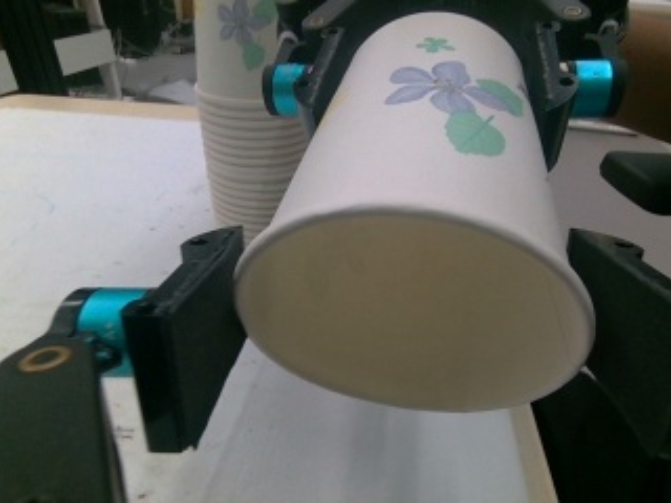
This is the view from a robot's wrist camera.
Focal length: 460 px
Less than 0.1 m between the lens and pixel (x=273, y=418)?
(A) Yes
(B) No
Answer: B
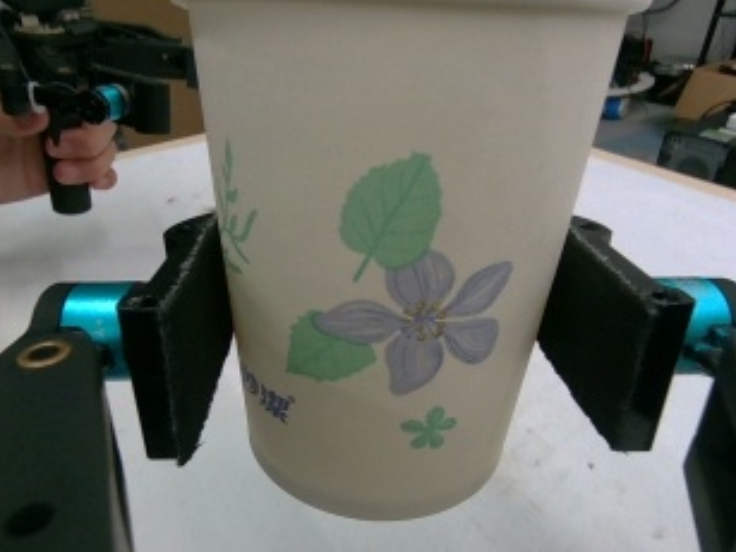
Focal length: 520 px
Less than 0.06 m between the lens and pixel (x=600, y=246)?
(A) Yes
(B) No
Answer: B
